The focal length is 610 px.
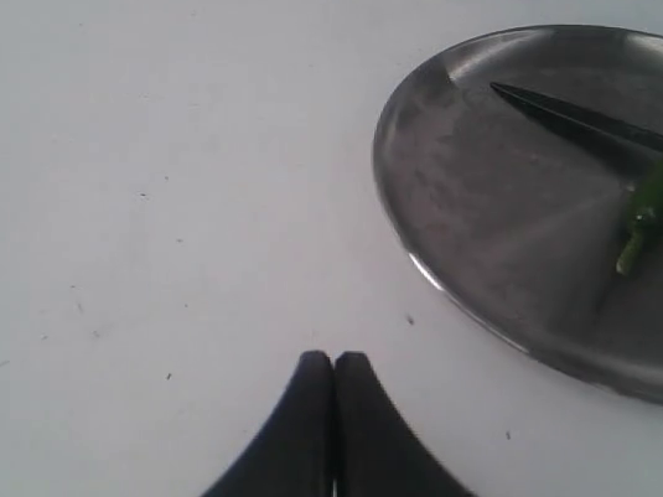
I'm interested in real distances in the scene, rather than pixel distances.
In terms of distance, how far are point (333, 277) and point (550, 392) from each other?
101mm

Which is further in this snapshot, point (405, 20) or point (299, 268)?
point (405, 20)

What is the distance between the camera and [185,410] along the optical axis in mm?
244

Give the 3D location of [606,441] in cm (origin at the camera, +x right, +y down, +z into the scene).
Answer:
(10.4, 7.3, 23.7)

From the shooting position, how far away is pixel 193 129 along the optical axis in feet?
1.081

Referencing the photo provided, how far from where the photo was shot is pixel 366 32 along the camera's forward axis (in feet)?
1.270

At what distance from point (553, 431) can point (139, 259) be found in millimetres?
192

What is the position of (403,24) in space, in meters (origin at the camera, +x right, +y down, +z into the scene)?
(0.046, -0.145, 0.394)

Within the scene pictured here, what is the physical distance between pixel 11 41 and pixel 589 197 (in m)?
0.362

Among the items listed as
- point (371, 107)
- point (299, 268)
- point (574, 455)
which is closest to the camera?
point (574, 455)

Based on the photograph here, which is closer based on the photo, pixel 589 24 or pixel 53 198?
pixel 53 198

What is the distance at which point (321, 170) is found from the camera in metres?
0.311

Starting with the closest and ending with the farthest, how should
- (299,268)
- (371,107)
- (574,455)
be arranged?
(574,455), (299,268), (371,107)

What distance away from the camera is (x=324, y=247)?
28.6 cm

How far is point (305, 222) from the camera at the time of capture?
0.964ft

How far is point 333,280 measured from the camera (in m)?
0.275

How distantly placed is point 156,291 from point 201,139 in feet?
0.305

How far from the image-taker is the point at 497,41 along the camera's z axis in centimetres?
37.0

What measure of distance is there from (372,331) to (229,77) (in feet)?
0.603

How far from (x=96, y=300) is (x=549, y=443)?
199mm

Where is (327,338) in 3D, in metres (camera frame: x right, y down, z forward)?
(-0.002, 0.038, 0.259)

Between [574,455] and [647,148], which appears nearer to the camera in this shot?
[574,455]

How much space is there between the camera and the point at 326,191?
0.304m
